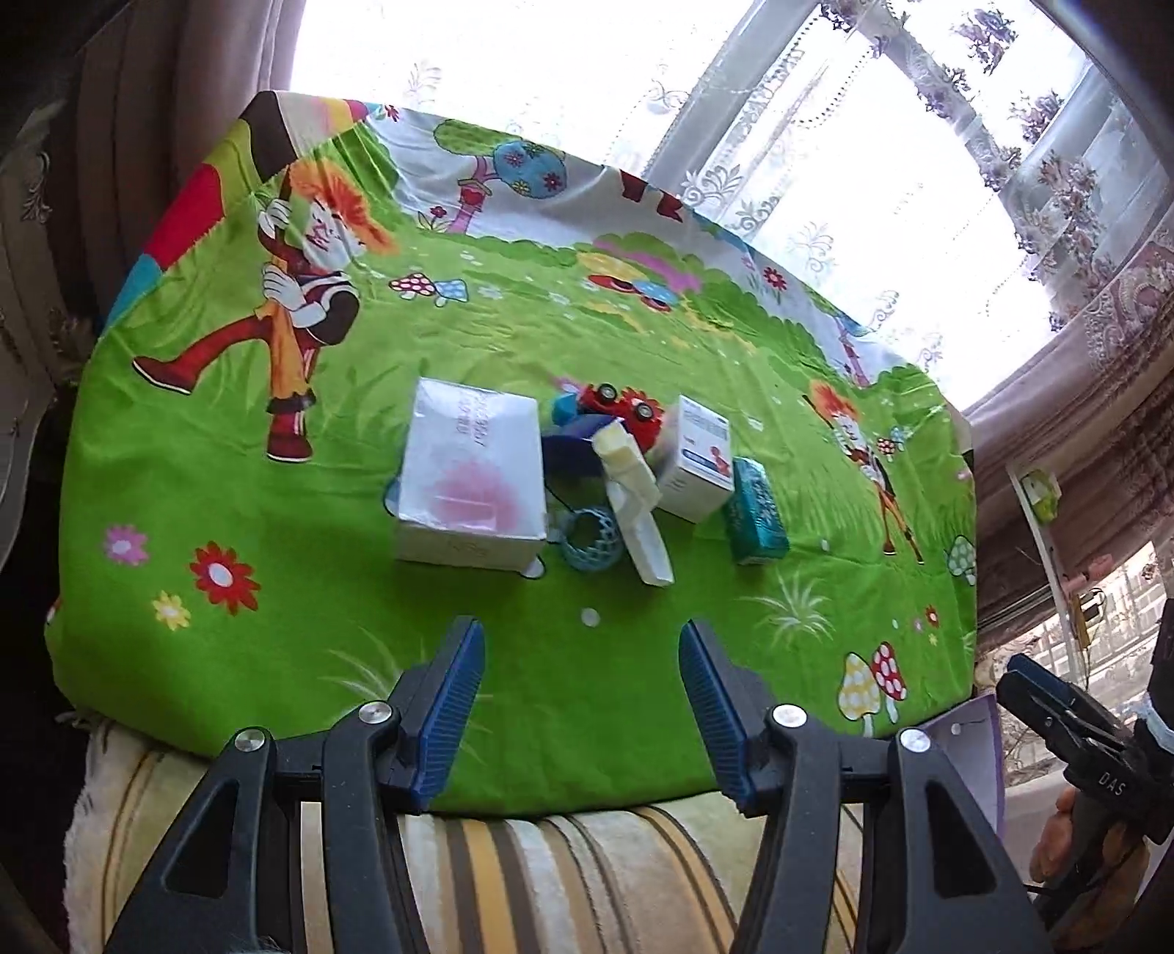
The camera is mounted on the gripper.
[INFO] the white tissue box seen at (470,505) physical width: 6.5 cm.
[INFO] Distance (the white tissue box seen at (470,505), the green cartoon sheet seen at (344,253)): 25.1 cm.
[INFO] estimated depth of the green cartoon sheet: 27.4 cm.
